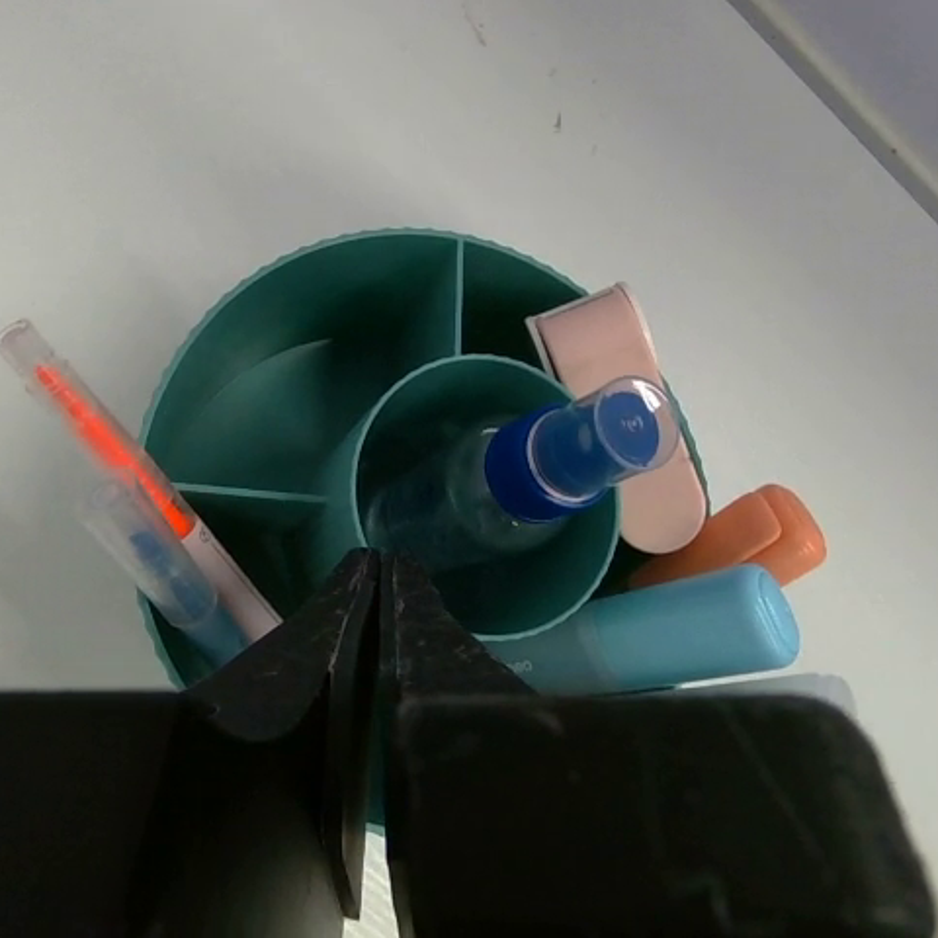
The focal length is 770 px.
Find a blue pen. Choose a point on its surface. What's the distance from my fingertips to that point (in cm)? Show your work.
Where the fingertips would meet: pixel (379, 563), depth ≈ 14.9 cm
Blue pen: pixel (120, 516), depth ≈ 14.9 cm
Forward = object depth - fingertip depth = 14.9 - 14.9 = 0.0 cm
Right of the fingertips ≈ -5.1 cm
Down from the fingertips ≈ -0.9 cm
Straight-line distance = √(forward² + right² + down²) = √(0.0² + (-5.1)² + (-0.9)²) = 5.2 cm
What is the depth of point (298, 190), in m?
0.29
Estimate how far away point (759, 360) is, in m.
0.34
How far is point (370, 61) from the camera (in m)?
0.31
